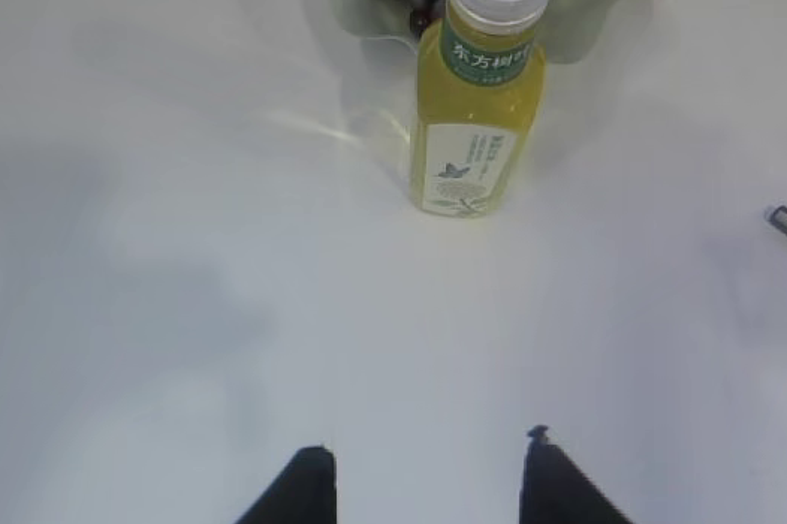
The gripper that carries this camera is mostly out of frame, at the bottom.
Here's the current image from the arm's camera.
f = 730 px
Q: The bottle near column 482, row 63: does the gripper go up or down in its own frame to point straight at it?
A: up
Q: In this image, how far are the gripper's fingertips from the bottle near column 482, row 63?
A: 240 millimetres
